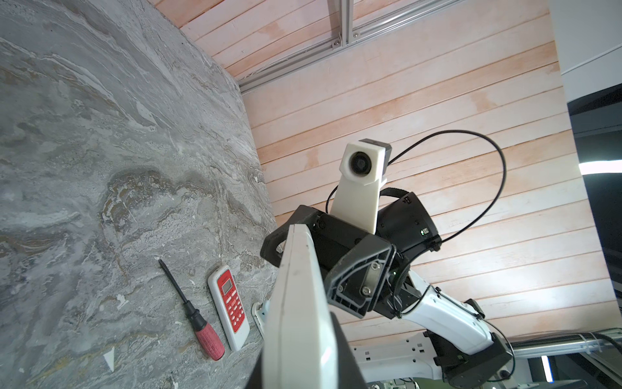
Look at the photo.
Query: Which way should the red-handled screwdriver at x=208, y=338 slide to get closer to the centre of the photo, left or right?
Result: right
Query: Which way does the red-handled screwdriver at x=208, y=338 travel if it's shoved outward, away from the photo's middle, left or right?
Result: left
